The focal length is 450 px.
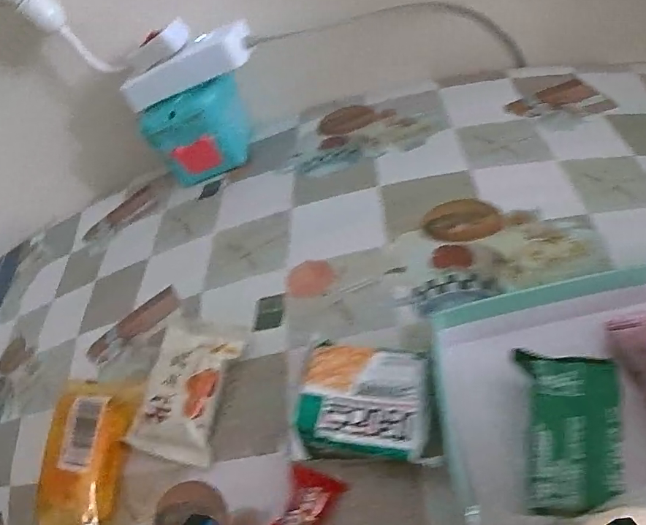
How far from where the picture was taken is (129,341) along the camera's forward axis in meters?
0.31

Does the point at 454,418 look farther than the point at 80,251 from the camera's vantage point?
No

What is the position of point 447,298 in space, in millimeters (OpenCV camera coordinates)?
(69, 19, 242)

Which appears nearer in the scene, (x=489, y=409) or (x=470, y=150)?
(x=489, y=409)

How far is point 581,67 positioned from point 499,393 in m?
0.35

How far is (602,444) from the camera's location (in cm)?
14.2

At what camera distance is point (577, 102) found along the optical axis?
0.33m

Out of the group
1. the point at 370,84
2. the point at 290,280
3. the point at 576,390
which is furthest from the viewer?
the point at 370,84

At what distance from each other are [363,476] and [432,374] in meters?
0.06

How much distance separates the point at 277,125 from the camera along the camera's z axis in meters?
0.43

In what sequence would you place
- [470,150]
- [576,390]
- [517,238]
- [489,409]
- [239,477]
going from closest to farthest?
[576,390] → [489,409] → [239,477] → [517,238] → [470,150]

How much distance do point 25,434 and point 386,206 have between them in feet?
1.10

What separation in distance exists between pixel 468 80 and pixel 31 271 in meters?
0.50

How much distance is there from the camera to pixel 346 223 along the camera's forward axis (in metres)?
0.31

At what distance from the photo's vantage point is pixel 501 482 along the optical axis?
0.549ft

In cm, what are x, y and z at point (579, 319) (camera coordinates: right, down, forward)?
(13.2, 2.4, 20.5)

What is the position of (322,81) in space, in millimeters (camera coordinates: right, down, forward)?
(-7, -178, 415)

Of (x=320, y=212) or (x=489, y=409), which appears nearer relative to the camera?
(x=489, y=409)

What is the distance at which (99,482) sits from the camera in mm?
215

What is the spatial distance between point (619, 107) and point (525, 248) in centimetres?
20.3

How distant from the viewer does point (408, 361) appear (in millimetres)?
199

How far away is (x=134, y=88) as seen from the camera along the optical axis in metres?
0.34
